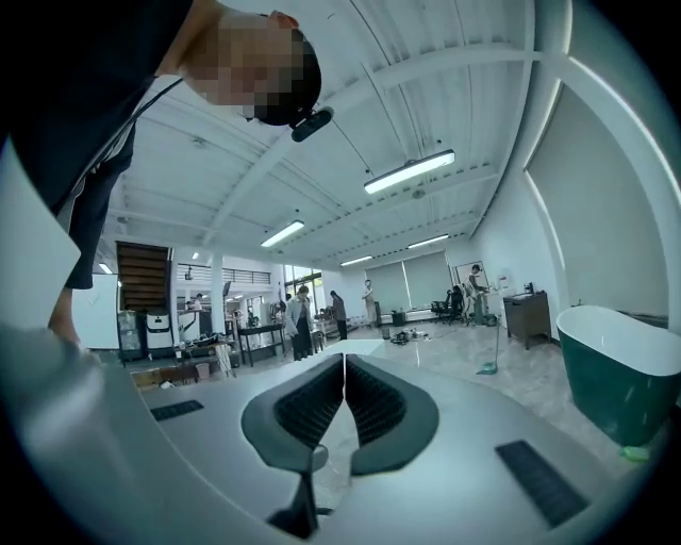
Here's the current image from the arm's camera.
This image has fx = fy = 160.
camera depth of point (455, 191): 2.56 metres
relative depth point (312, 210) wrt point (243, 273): -1.79 metres
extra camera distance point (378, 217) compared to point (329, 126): 2.13 metres
